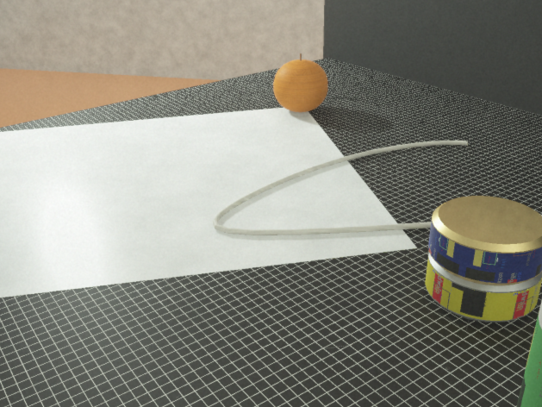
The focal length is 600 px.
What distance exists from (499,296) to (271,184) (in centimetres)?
29.8

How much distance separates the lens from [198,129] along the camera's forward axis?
2.801ft

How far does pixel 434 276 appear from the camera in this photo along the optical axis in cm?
47.0

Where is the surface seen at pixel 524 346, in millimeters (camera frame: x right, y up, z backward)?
(181, -102, -433)

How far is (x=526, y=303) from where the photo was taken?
45.2 centimetres

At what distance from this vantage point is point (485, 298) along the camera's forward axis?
1.457 feet

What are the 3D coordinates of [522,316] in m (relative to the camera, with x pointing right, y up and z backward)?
(0.189, -0.085, -0.456)

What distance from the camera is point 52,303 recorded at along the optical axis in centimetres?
48.7

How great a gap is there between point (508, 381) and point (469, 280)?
7.6 centimetres

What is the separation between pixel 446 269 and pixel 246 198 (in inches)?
10.06

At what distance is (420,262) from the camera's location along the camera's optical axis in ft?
1.751

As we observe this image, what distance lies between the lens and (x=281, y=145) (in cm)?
79.2

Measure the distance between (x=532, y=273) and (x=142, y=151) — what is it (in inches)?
20.20

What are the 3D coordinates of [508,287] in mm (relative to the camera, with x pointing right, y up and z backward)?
(173, -61, -441)

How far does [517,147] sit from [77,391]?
2.002ft

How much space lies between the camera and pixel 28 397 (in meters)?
0.393

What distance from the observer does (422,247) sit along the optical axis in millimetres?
557
